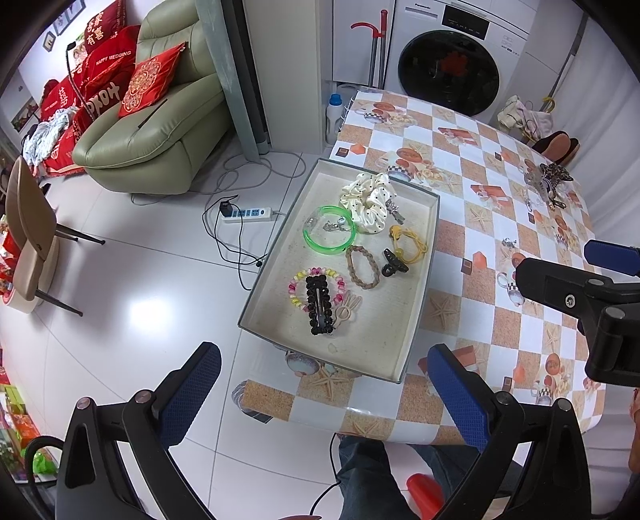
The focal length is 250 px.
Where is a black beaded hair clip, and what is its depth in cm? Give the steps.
Pixel: (319, 302)
Edge pixels: (315, 275), (322, 333)
Span in pixels = √((322 - 315)² + (333 - 275)²) = 58 px
Actual span ≈ 7.8 cm
Depth = focal length · actual span / span in pixels = 250 · 7.8 / 58 = 33.6 cm
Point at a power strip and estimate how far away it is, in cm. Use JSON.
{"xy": [254, 213], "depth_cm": 101.4}
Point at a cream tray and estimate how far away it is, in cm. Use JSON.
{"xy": [372, 343], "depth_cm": 30.8}
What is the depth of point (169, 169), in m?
0.774
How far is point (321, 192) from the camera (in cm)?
39.2
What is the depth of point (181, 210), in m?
1.059
